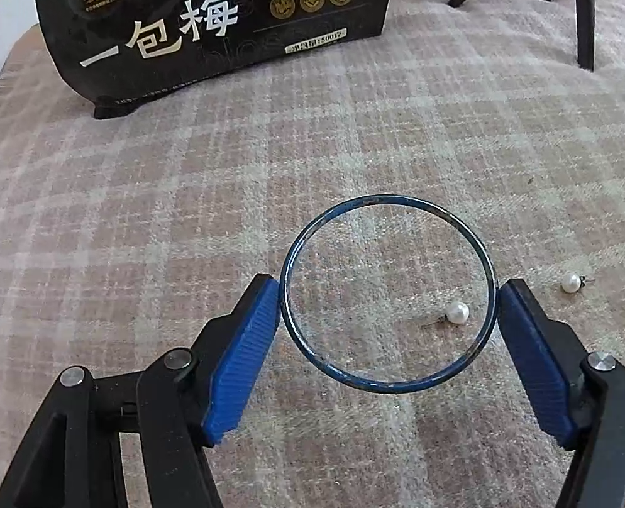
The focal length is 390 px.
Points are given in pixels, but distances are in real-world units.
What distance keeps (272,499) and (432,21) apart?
1.056 ft

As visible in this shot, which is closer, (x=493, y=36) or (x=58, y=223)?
(x=58, y=223)

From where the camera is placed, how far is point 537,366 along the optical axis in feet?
0.259

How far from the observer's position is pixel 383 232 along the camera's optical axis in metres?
0.167

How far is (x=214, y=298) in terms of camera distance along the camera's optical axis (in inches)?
6.35

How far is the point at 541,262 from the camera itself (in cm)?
14.7

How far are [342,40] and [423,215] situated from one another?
0.516 ft

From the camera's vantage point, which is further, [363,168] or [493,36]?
[493,36]

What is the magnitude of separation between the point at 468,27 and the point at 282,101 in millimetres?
164

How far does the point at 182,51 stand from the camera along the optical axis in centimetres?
21.6

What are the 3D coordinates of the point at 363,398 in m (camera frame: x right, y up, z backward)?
(0.016, -0.053, -0.134)

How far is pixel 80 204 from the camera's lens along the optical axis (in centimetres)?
19.8

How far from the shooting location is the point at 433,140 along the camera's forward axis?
0.189 m

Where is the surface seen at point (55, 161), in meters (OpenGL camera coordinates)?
(-0.181, 0.052, -0.221)

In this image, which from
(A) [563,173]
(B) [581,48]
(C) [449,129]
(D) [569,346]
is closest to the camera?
(D) [569,346]

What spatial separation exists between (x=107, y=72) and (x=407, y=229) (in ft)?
0.695

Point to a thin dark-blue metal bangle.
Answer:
(388,293)

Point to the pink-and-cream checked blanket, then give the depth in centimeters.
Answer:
(322, 139), 19.9 centimeters

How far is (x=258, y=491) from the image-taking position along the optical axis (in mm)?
121
